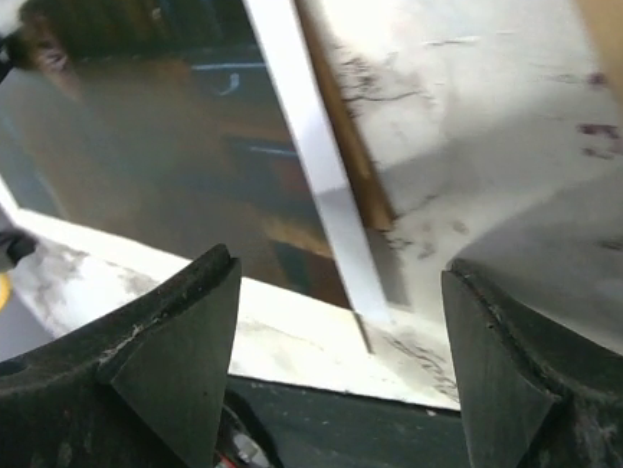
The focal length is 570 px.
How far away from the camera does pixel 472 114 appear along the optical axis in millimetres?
115

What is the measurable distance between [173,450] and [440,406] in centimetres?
10.8

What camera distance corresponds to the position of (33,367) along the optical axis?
8.3 centimetres

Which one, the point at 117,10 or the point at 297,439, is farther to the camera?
the point at 297,439

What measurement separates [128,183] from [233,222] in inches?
2.52

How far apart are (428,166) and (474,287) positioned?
3.0 cm

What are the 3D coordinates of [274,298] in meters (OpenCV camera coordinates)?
(-0.014, 0.025, 0.221)

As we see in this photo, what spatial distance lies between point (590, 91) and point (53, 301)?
0.47 meters

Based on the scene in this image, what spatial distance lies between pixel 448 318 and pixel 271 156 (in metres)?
0.07

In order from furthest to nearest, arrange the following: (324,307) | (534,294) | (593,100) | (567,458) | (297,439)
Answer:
(297,439), (324,307), (534,294), (593,100), (567,458)

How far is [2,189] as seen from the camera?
1.228ft

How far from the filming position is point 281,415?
0.30m

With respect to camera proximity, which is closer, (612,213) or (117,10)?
(612,213)

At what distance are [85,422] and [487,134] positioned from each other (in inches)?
3.52

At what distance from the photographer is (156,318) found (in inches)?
4.19

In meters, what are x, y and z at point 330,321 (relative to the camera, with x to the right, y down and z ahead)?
(0.007, 0.031, 0.205)

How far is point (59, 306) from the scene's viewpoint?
477mm

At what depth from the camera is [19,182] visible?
34.2 cm

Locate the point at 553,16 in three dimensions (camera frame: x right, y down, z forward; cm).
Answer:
(4.2, -3.8, 9.2)

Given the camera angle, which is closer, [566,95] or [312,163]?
[566,95]

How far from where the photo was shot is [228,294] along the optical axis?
0.15 meters

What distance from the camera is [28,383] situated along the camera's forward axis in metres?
0.07

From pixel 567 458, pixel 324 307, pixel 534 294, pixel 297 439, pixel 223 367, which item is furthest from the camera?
pixel 297 439
